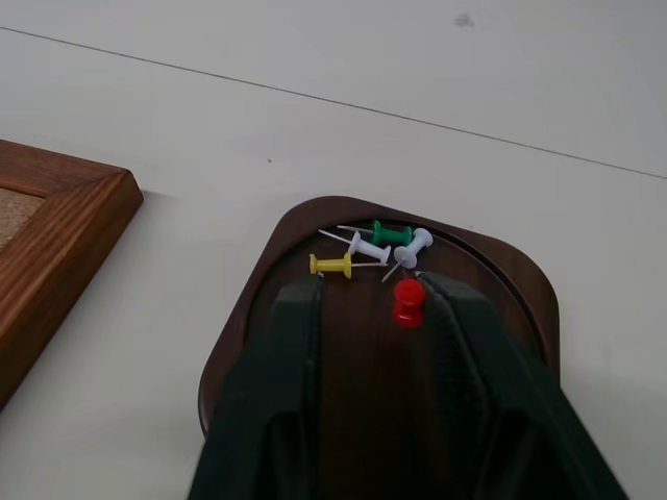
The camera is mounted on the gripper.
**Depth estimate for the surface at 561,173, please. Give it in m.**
0.195 metres from the camera.

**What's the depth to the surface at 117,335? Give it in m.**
The depth is 0.128 metres.

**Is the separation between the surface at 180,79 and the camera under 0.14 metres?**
no

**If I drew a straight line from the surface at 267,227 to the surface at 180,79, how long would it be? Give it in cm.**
Close to 10.4 centimetres.

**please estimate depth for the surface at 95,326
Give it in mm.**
128 millimetres, roughly.

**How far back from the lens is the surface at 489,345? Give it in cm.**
It's roughly 6.7 centimetres from the lens.

